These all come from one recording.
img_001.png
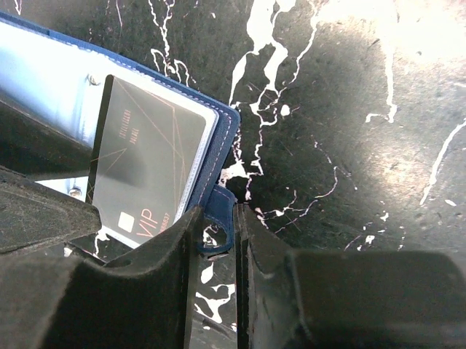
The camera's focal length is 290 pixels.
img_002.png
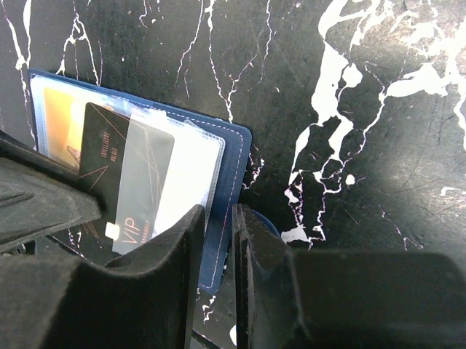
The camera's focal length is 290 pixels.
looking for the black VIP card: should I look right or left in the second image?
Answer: left
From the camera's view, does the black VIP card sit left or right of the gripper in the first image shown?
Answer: left
